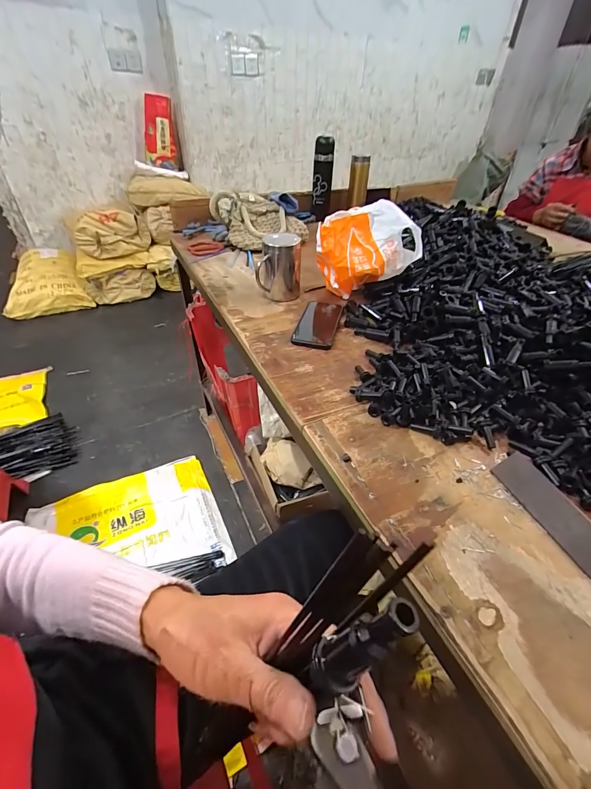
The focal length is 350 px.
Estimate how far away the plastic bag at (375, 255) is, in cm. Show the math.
Endpoints: (321, 273), (419, 227)
Real size ≈ 22.6 cm
Apparent size = √((419 - 321)² + (273 - 227)²) = 108 px
Depth = focal length · real size / apparent size = 350 · 22.6 / 108 = 73.2 cm
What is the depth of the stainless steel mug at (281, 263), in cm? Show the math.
Endpoints: (279, 232), (277, 302)
Real size ≈ 14.7 cm
Apparent size = √((279 - 277)² + (302 - 232)²) = 70 px
Depth = focal length · real size / apparent size = 350 · 14.7 / 70 = 73.5 cm
